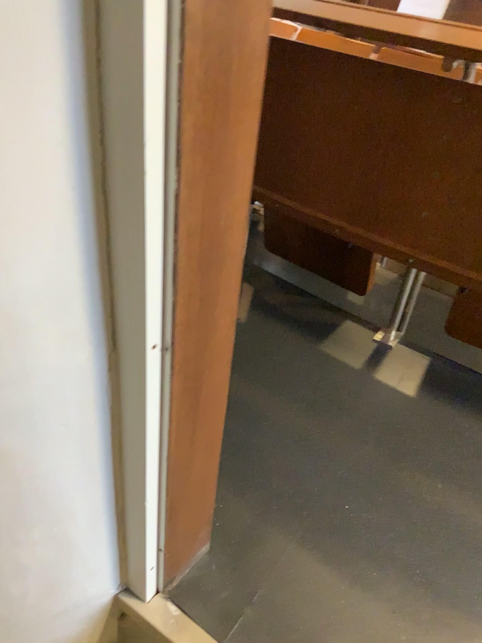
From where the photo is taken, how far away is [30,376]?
1.83 ft

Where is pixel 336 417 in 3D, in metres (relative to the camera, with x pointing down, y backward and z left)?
(0.24, -1.25, -0.23)

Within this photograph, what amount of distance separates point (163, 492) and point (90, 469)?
0.11 metres

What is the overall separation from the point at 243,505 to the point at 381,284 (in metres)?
1.63

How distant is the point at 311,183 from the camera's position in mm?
1456

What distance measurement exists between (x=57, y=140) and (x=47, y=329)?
190 mm

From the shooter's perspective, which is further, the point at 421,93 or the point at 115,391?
the point at 421,93

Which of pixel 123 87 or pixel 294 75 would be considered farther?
pixel 294 75

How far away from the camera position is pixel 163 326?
560 millimetres

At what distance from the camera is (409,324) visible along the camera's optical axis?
80.9 inches

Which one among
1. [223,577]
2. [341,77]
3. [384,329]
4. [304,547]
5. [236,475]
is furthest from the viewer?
[384,329]

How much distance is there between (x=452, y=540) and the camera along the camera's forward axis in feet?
3.31

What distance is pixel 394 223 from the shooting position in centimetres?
135

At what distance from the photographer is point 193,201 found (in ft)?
1.61

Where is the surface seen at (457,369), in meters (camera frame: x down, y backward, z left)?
(0.15, -1.48, -0.60)

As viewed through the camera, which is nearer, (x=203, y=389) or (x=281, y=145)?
(x=203, y=389)

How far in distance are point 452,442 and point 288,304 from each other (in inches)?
24.6

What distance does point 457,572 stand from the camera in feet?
3.15

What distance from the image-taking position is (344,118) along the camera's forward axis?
4.26ft

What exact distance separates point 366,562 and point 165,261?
2.36 ft

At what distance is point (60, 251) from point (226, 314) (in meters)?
0.21

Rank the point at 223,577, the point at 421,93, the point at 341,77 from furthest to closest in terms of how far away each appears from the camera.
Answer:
the point at 341,77 > the point at 421,93 > the point at 223,577

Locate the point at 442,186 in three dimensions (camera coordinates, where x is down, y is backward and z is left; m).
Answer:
(-0.29, -1.22, -0.46)
